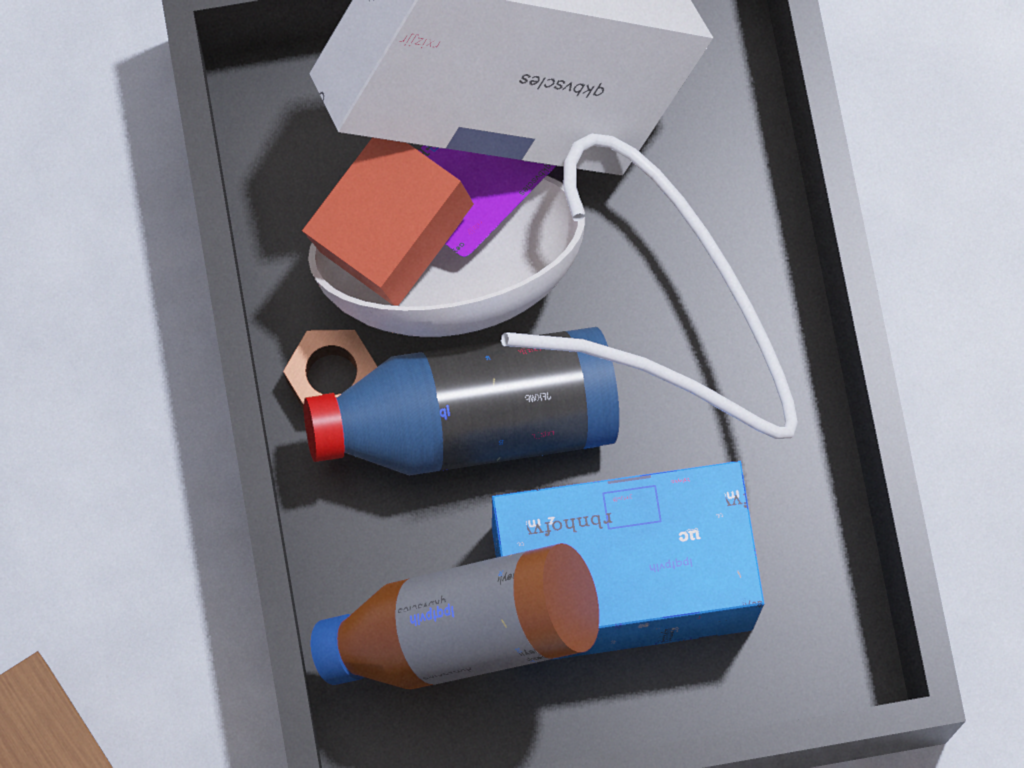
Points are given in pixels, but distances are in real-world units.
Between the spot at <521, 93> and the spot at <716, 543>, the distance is 0.2 m.
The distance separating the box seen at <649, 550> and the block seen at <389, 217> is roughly 0.2 m.
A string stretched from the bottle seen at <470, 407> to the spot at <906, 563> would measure 0.2 m.
